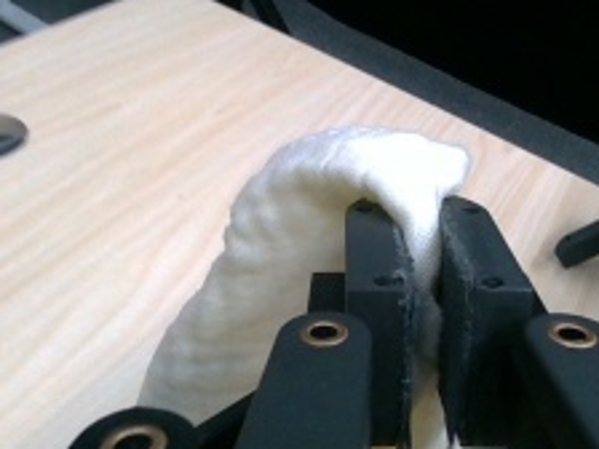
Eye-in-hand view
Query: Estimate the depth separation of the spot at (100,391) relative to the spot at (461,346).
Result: Approximately 19.5cm.
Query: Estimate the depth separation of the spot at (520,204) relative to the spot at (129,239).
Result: Approximately 5.6cm.
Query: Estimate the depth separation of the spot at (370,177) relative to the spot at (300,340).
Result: Approximately 3.2cm.
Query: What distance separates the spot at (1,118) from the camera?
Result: Maybe 40.1cm.
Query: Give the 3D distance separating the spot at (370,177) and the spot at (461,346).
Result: Roughly 3.5cm.
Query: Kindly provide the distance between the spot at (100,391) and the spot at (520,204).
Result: The distance is about 28.7cm.
